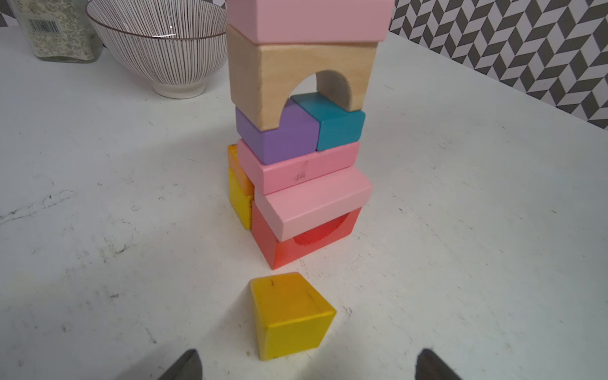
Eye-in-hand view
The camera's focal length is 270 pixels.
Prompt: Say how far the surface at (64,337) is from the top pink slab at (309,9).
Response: 167 mm

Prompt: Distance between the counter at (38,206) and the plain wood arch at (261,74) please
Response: 163 mm

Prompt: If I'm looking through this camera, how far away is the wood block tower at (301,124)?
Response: 126 mm

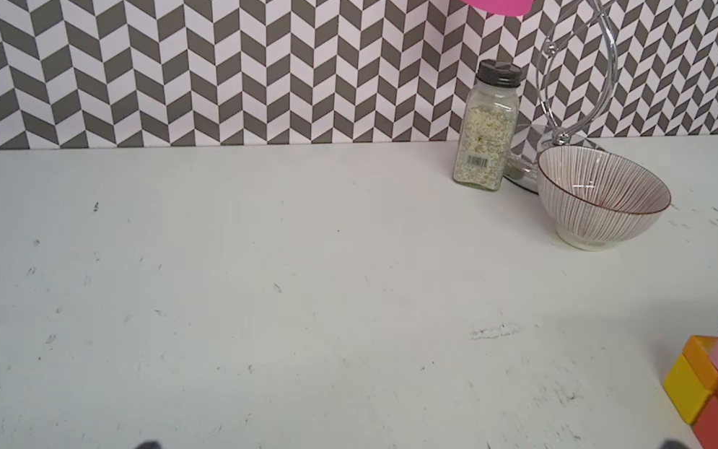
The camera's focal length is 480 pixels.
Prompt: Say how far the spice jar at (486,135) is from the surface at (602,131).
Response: 331 mm

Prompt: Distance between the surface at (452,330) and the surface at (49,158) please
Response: 395 mm

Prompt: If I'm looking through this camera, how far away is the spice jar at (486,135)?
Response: 458 mm

